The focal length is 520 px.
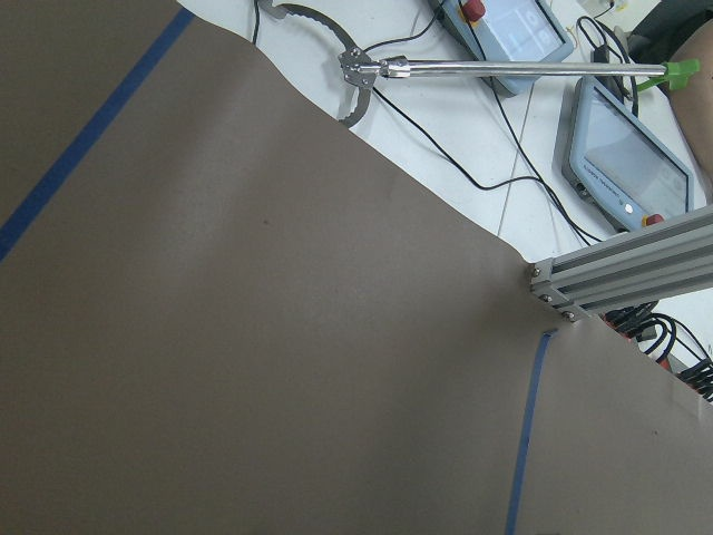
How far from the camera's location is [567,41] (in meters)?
0.808

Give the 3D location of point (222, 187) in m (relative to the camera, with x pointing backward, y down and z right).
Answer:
(-0.353, -0.056, -0.092)

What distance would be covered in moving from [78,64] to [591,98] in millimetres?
739

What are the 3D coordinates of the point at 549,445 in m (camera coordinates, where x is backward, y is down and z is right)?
(-0.450, 0.152, 0.167)

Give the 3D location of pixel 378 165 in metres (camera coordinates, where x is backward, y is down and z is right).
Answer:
(-0.434, -0.088, 0.018)

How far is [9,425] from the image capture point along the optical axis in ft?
0.840

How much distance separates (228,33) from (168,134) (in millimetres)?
101

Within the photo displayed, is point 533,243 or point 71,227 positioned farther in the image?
point 533,243

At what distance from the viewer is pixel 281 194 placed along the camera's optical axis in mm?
376

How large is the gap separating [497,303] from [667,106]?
0.829m

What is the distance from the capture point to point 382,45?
63.2cm

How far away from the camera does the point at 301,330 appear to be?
13.96 inches

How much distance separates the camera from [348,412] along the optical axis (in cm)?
35.5

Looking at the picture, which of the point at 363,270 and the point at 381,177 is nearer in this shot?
the point at 363,270

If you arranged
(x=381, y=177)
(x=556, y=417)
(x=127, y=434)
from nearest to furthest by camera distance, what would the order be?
(x=127, y=434) → (x=381, y=177) → (x=556, y=417)

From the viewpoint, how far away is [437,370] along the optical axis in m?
0.407

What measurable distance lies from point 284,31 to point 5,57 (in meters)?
0.314

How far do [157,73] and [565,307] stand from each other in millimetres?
396

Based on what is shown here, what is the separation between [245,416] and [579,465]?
1.038 feet

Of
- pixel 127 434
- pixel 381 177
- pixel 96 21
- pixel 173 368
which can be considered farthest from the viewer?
pixel 381 177

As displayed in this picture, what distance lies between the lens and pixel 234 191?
0.357 meters

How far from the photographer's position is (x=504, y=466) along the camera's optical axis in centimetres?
41.6

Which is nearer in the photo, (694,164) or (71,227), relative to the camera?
(71,227)
